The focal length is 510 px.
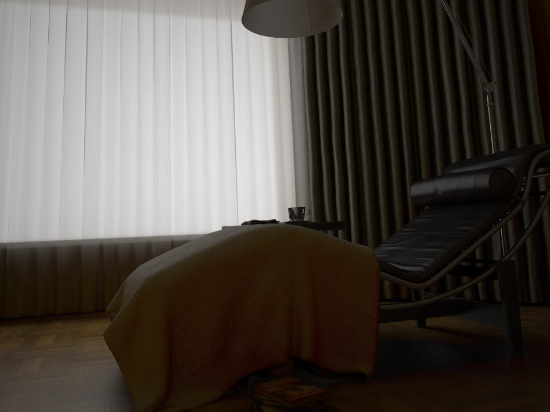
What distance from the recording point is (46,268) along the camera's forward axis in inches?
124

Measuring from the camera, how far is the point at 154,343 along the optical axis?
1519mm

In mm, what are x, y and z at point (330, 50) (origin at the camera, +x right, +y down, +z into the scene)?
(392, -1098, 3547)

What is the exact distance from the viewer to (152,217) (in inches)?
133

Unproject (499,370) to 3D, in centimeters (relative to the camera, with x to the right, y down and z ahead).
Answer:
(74, 54, 177)

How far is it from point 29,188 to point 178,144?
0.96m

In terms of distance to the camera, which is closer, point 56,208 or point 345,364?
point 345,364

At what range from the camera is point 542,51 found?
3157mm

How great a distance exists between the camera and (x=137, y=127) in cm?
335

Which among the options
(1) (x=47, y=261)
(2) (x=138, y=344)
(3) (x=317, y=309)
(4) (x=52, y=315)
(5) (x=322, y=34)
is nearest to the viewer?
(2) (x=138, y=344)

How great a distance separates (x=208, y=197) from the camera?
3475mm

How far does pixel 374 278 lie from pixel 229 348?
1.75ft

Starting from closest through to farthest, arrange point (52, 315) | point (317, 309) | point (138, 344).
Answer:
point (138, 344), point (317, 309), point (52, 315)

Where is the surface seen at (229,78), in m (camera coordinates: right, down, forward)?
(-0.33, -0.90, 3.58)

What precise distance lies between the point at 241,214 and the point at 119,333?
6.83 feet

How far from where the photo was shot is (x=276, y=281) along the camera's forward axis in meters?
1.65

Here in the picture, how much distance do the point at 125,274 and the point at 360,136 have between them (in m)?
1.78

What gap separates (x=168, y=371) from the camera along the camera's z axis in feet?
4.96

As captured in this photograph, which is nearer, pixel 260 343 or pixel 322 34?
pixel 260 343

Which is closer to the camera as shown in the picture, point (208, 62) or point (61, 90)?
point (61, 90)

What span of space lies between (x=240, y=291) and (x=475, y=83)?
7.53 ft

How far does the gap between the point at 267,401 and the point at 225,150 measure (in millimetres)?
2350

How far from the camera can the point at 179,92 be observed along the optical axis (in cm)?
346
